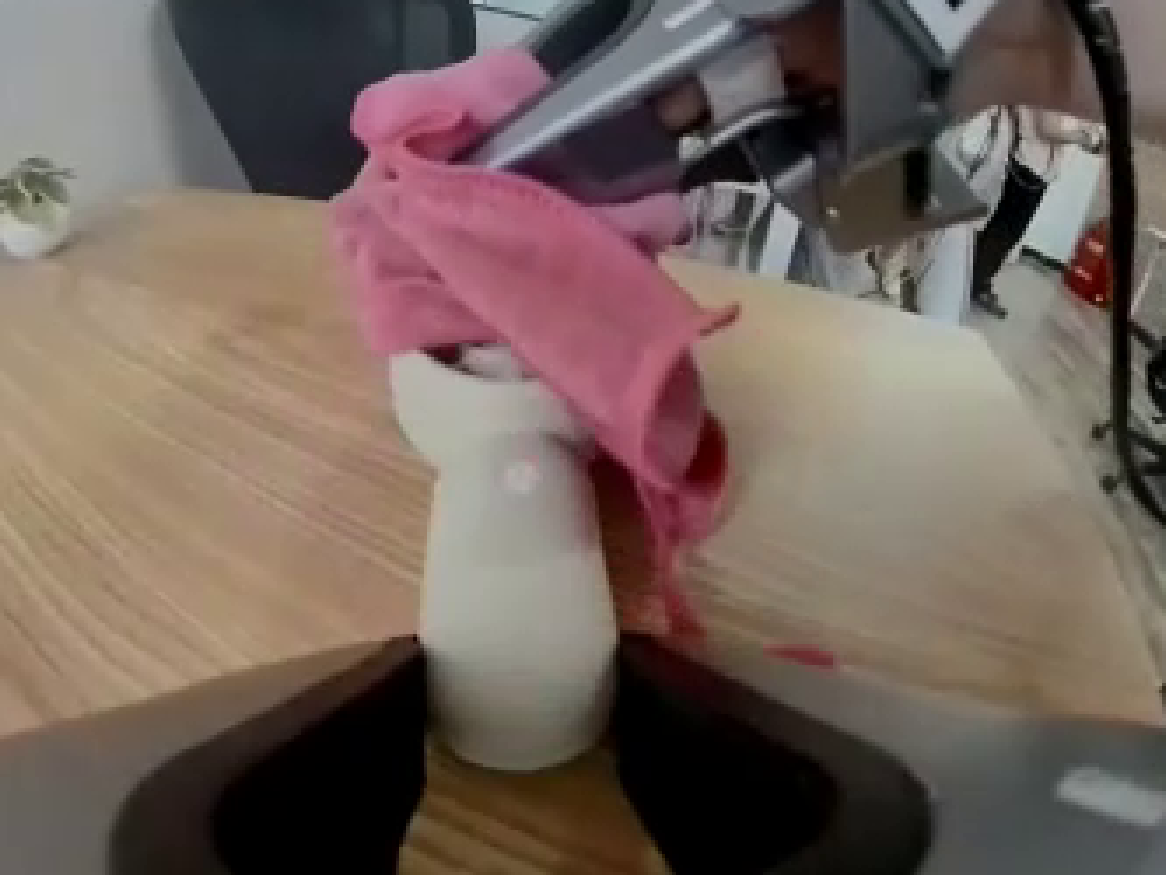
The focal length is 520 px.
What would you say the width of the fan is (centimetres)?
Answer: 3.7
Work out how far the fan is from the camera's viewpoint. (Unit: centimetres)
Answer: 10.1
